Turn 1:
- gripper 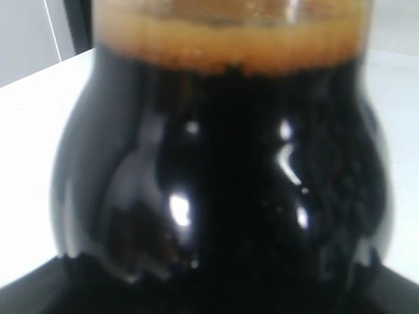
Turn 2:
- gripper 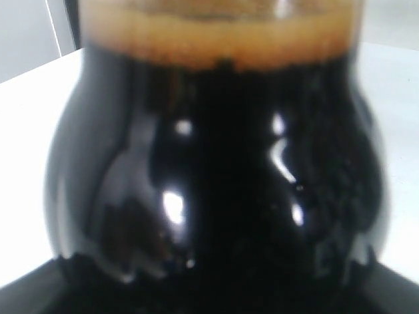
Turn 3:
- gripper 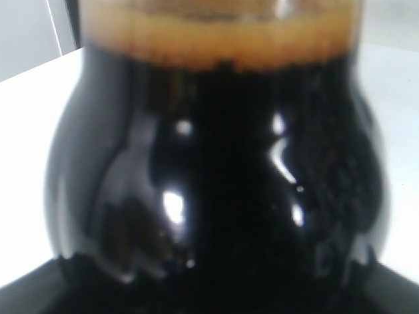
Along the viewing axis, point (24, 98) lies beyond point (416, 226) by 130 mm.
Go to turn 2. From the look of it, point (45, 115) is 361 mm from the camera.
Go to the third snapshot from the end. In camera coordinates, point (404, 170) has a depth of 311 mm.
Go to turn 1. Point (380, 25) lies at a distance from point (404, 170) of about 375 mm.
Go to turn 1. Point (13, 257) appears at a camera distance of 232 mm.
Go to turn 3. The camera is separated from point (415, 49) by 544 mm.
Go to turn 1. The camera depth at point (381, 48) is 565 mm.
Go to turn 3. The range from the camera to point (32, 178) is 287 mm.
